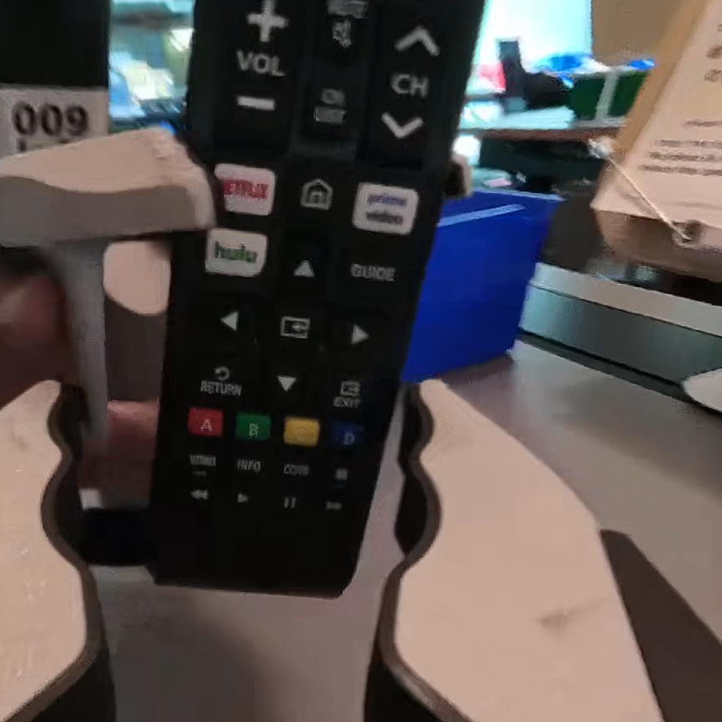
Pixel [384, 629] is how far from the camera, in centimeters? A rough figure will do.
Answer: 7 centimeters
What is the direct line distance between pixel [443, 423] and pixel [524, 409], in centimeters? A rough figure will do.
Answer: 31 centimeters
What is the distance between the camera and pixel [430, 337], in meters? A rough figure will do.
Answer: 0.44 meters
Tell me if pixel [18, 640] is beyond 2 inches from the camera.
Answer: yes
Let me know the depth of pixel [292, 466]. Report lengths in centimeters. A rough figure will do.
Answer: 13 centimeters
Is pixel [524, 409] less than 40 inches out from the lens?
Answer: yes
